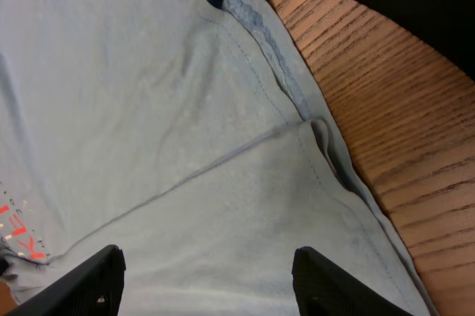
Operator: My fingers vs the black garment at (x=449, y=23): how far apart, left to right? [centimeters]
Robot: 9.5 centimeters right
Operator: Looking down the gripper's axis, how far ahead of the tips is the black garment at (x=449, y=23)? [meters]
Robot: about 0.052 meters
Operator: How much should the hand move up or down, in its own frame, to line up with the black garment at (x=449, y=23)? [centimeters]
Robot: 7.3 centimeters up
